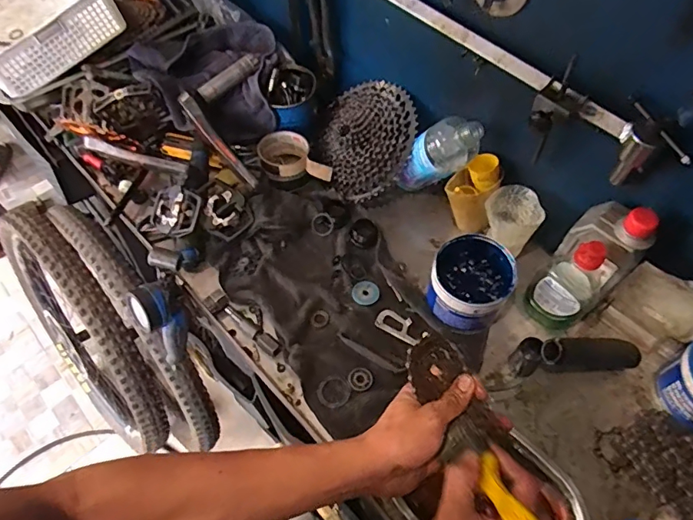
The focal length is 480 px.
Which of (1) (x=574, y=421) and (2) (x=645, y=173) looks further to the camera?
(1) (x=574, y=421)

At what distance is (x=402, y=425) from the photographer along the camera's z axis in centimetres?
43.1

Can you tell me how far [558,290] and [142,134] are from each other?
2.387 ft

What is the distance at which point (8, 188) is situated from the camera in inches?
74.17

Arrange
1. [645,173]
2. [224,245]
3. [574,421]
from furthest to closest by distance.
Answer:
[224,245]
[574,421]
[645,173]

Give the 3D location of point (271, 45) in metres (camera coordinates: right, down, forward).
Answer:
(-0.128, -0.365, 0.826)

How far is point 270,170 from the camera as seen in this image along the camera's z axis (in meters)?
0.76

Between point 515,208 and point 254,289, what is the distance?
15.06 inches

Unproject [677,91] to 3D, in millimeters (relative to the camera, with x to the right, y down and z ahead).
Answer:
(307, -156, 449)

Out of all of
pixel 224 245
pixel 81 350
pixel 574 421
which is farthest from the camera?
pixel 81 350

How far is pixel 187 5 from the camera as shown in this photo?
0.92 meters

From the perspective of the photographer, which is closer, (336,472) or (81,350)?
(336,472)

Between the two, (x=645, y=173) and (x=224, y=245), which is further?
(x=224, y=245)

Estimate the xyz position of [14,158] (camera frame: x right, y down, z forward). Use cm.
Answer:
(-148.4, -45.2, 216.4)

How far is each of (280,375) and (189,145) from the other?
42.7 centimetres

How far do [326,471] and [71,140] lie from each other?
28.09 inches

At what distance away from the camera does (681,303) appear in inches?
22.56

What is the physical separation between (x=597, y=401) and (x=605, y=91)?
14.39 inches

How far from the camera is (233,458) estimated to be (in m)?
0.40

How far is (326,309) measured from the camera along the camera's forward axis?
0.66m

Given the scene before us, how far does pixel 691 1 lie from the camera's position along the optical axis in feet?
1.39

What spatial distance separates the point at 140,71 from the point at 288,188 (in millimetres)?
341

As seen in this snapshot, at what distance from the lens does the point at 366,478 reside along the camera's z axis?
0.41 meters
